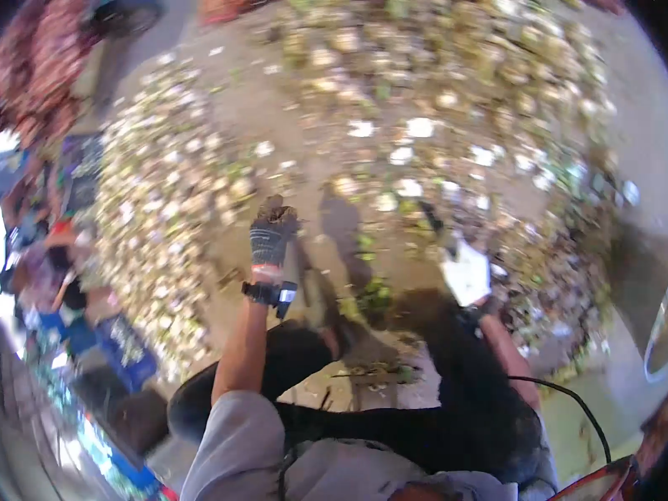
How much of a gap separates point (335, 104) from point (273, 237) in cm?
34.3

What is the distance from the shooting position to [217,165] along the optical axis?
642mm

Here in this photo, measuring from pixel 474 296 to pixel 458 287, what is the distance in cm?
3.3

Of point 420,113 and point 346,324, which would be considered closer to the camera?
point 420,113

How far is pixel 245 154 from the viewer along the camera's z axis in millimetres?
637

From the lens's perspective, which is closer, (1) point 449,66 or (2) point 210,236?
(1) point 449,66

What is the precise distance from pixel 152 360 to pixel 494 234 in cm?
190.6

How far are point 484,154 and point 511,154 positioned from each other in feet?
0.213

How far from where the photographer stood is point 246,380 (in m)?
0.370

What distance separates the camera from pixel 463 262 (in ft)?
1.283

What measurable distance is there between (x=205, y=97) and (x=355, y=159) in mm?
536

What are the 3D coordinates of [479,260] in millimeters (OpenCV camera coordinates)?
(250, 16, 391)

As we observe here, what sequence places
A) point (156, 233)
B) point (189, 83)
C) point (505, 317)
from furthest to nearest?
1. point (156, 233)
2. point (189, 83)
3. point (505, 317)

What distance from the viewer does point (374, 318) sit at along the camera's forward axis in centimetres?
65.3

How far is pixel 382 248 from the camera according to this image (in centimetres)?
59.1

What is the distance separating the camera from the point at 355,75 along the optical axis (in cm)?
46.7

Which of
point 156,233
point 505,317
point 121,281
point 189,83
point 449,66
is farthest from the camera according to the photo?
point 121,281

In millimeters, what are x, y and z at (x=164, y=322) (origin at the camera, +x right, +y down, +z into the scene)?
(-784, 331, 971)

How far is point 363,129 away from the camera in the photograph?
1.727ft

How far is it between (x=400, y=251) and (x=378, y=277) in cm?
8.5

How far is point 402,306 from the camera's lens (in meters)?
0.613

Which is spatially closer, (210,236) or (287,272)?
(287,272)

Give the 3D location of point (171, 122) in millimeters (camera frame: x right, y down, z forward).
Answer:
(-545, -444, 666)
